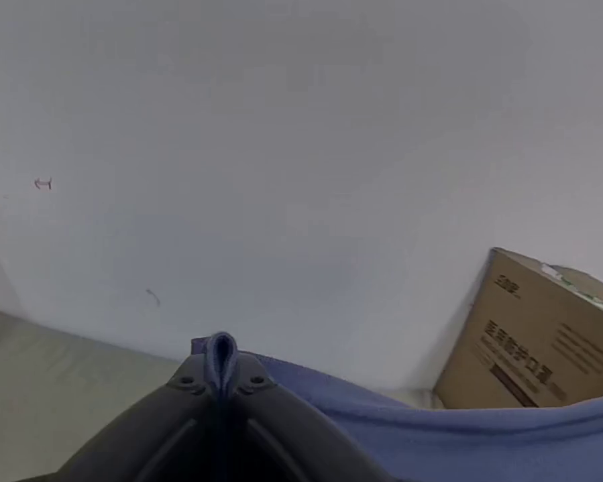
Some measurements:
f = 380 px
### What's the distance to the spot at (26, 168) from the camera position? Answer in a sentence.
The distance between the lens and the spot at (26, 168) is 0.753 metres.

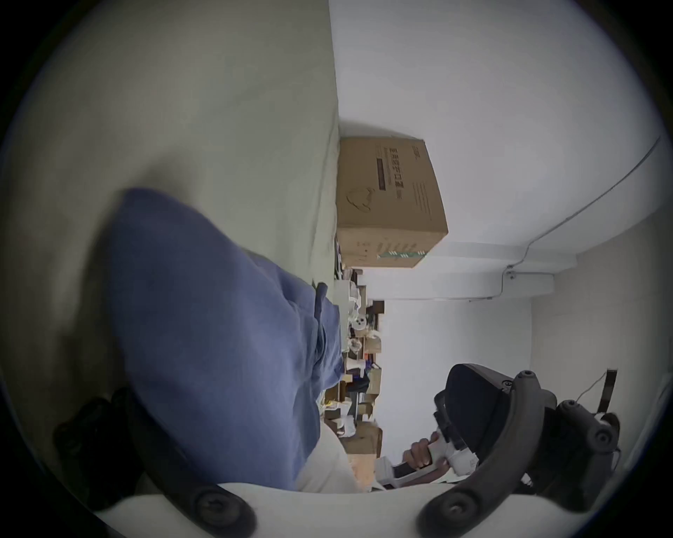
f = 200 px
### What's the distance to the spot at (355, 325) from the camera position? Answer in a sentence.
The distance between the lens and the spot at (355, 325) is 0.821 metres.

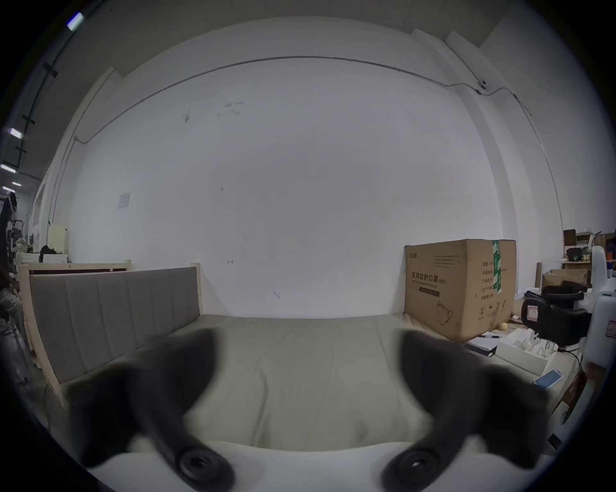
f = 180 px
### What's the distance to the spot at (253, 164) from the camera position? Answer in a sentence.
The distance between the lens and the spot at (253, 164) is 1.252 metres.

